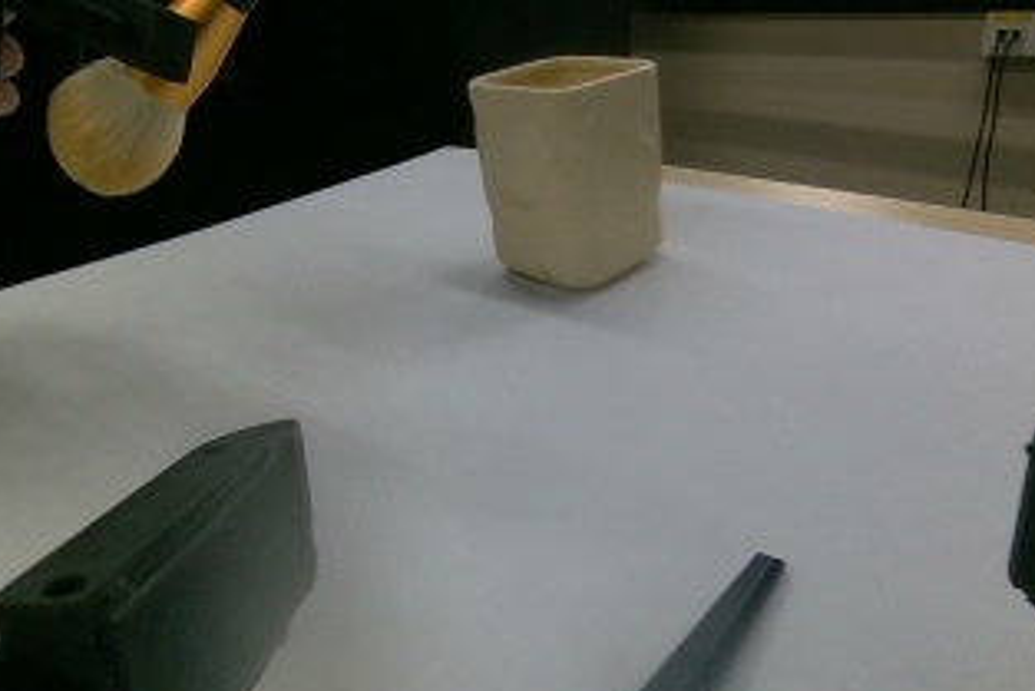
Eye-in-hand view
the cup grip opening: 9.5 centimeters
